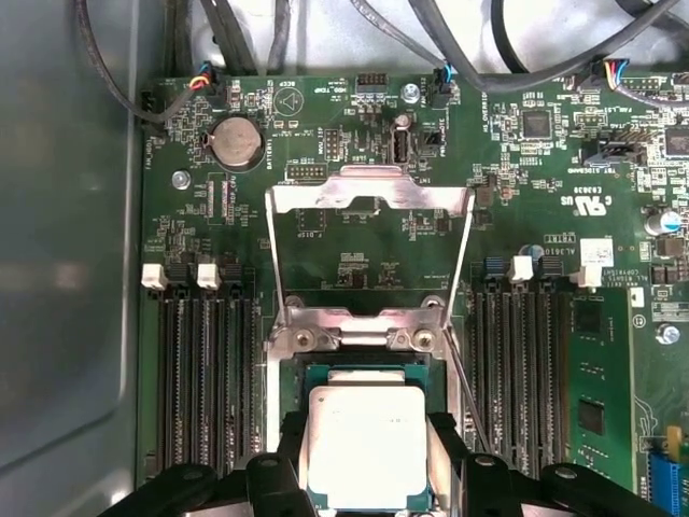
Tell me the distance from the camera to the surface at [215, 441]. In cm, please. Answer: 16.7 cm.
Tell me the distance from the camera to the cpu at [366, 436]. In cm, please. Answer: 15.6 cm.
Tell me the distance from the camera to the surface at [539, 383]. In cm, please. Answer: 16.5 cm.
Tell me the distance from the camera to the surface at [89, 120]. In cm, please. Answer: 14.4 cm.
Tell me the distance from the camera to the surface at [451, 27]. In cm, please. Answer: 19.1 cm.
